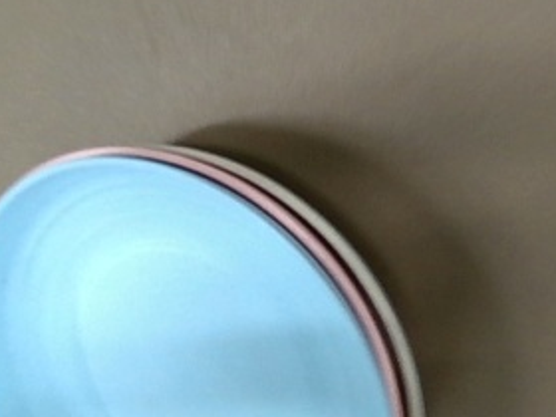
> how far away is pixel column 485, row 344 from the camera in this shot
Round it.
27 cm
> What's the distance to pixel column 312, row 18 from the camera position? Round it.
28 cm
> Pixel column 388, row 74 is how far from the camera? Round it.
27 cm
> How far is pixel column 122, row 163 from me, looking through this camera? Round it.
28 cm
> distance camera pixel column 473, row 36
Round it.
25 cm
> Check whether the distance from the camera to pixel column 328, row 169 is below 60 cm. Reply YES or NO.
YES
